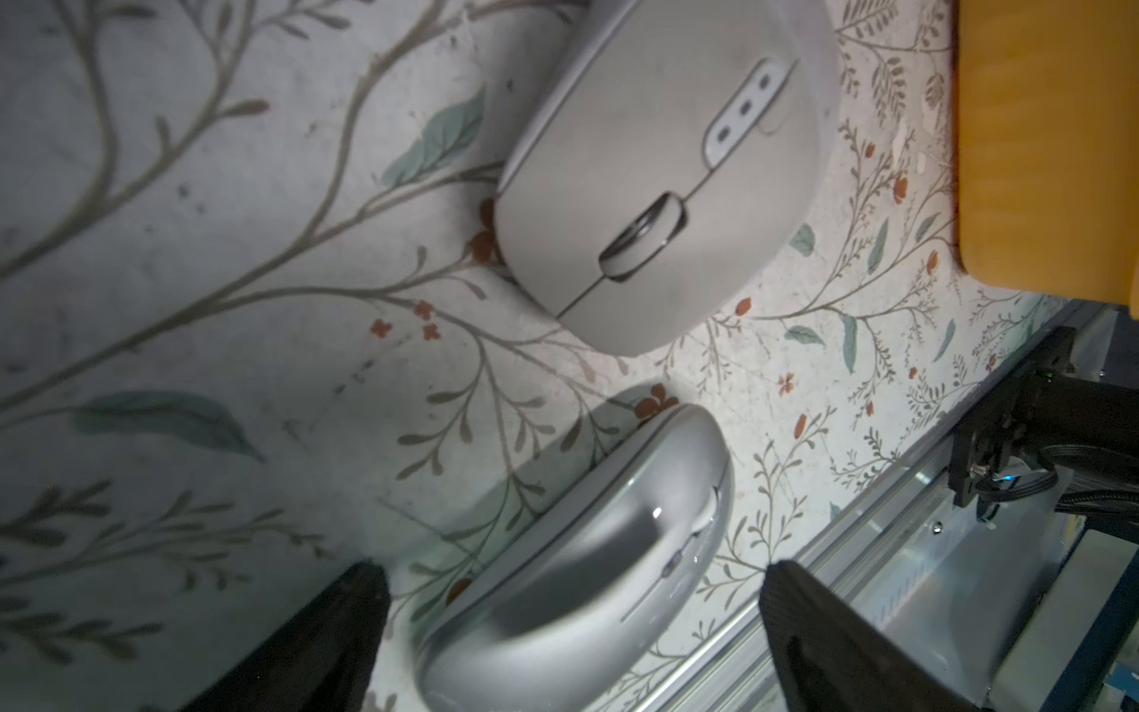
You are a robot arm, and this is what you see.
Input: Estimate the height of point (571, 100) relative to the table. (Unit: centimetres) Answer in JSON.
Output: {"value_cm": 2.5}
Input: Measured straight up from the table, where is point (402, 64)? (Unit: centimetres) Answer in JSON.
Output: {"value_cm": 0.0}
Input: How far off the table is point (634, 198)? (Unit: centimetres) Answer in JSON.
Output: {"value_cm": 2.9}
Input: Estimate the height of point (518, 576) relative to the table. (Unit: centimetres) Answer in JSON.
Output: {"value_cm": 1.6}
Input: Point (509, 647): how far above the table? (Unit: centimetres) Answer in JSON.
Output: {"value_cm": 1.8}
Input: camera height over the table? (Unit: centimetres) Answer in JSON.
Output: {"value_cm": 9.3}
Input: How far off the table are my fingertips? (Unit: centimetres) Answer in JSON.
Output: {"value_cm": 2.4}
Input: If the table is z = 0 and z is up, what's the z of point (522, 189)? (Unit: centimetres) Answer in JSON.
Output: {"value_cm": 1.9}
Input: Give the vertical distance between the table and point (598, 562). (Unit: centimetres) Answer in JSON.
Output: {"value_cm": 2.1}
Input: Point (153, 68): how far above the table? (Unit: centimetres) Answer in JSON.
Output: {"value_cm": 0.0}
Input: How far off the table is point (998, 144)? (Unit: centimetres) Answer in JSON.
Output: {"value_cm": 1.8}
